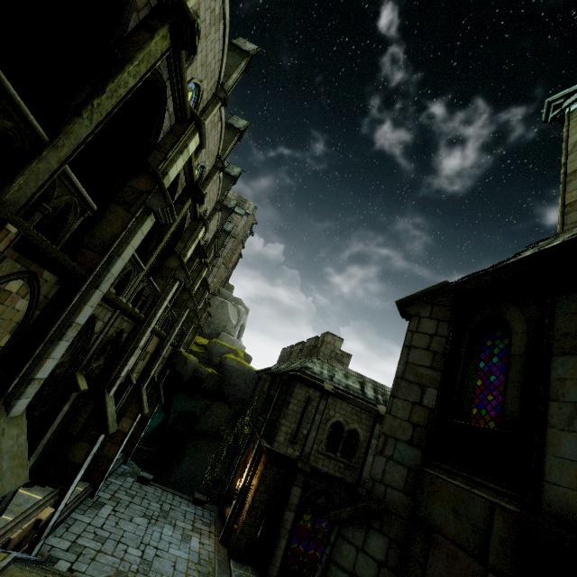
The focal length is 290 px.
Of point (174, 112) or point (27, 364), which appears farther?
point (174, 112)

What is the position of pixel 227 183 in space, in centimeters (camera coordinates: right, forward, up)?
(-601, 2850, 1038)

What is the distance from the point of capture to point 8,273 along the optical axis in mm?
4949

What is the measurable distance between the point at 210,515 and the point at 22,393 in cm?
1780

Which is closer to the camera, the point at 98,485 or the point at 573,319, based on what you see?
the point at 573,319

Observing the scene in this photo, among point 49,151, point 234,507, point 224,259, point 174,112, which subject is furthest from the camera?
point 224,259

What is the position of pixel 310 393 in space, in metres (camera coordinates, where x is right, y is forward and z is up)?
(1.33, 17.39, -6.33)

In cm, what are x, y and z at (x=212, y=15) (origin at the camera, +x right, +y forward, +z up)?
(-340, 1286, 1216)

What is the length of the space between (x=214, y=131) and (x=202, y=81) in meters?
4.50

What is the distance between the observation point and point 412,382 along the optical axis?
5.52m

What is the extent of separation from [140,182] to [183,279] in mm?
6321

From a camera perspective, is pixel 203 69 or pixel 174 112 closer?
pixel 174 112

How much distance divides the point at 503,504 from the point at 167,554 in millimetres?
15991

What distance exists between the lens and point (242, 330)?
1829 inches

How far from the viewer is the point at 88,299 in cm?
673

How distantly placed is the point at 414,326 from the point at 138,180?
25.4 feet

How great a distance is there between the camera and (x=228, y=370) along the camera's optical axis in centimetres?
2950

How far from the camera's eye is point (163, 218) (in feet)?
26.6

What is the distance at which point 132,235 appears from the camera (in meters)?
7.36

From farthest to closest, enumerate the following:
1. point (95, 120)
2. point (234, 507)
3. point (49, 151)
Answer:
point (234, 507)
point (95, 120)
point (49, 151)

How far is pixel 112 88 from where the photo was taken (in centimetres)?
513

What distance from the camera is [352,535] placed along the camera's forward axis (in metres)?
4.75

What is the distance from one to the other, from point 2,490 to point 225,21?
18896mm
